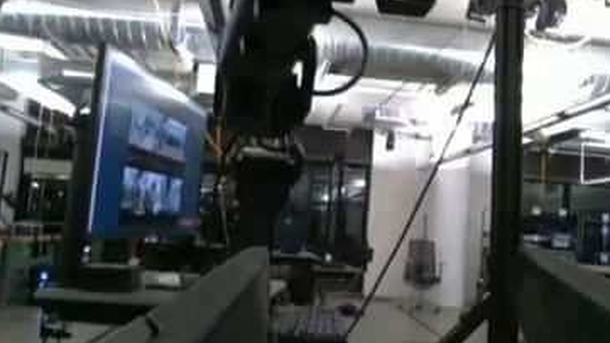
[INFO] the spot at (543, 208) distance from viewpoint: 218.0 inches.
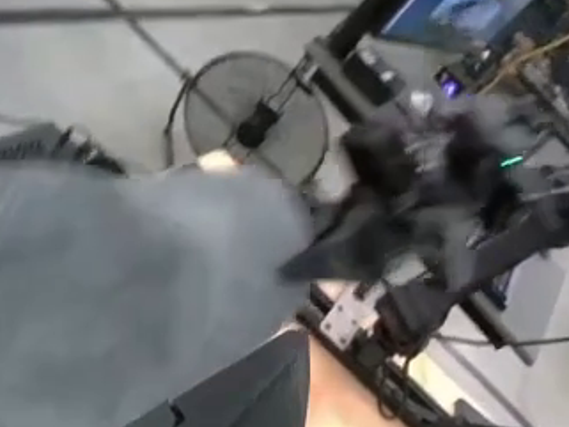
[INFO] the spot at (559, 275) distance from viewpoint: 58.2 inches.
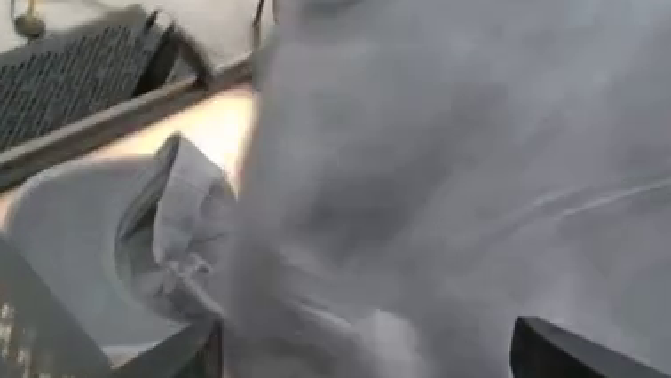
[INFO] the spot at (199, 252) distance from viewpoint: 19.1 inches.
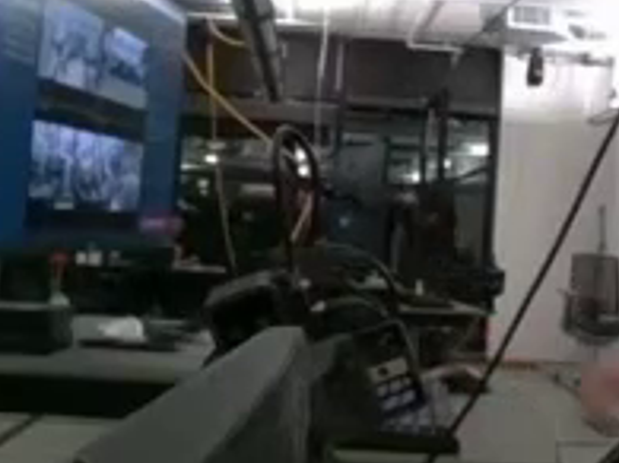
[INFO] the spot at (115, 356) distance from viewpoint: 50.9 inches.
